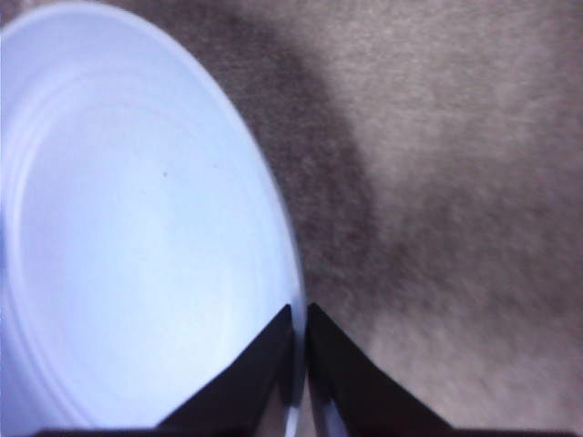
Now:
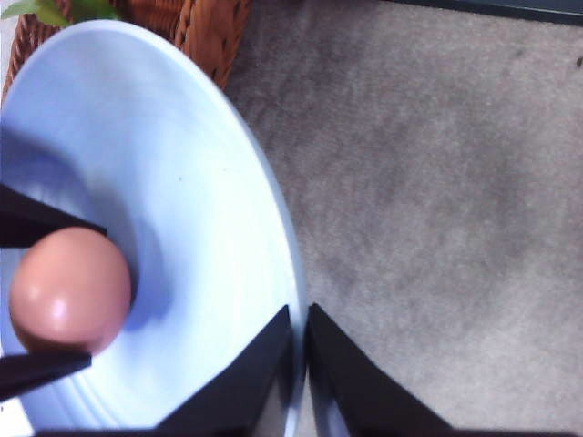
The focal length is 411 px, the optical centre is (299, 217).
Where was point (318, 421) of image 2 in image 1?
on the gripper
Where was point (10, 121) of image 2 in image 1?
out of view
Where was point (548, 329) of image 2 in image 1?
hidden
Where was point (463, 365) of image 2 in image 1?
hidden
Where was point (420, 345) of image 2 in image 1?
hidden
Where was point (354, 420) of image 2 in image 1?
on the gripper
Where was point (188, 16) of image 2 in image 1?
out of view
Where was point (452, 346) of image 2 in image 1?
hidden
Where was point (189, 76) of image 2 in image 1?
moved
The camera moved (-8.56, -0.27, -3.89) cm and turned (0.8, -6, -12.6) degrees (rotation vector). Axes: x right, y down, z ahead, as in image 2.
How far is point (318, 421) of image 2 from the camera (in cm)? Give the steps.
In image 1: it moves with the camera, so can't triangulate
Estimated depth ≈ 9.6 cm
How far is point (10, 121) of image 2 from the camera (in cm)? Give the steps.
In image 1: out of view, so can't triangulate
Estimated depth ≈ 17.8 cm
